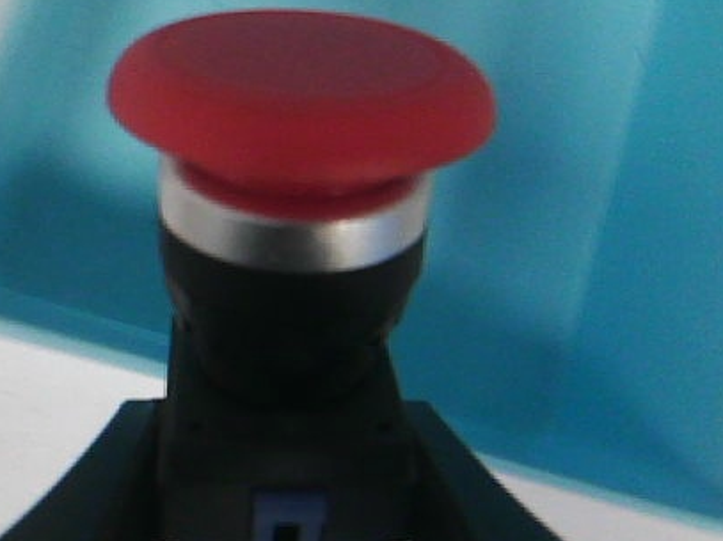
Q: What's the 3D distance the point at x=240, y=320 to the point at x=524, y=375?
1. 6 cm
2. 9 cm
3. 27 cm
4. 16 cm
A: 3. 27 cm
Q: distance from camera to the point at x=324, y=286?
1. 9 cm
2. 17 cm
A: 1. 9 cm
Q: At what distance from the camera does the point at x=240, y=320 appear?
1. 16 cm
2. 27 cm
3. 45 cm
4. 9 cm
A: 4. 9 cm
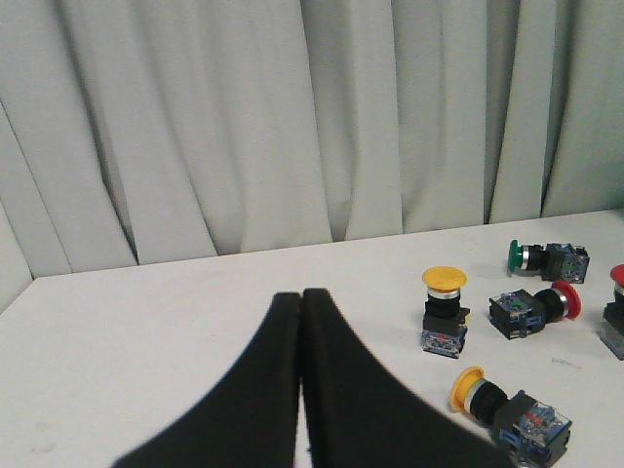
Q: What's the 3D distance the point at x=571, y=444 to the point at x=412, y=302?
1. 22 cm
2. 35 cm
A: 1. 22 cm
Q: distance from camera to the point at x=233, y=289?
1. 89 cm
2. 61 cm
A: 2. 61 cm
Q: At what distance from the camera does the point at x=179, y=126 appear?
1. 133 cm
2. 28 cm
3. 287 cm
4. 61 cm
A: 4. 61 cm
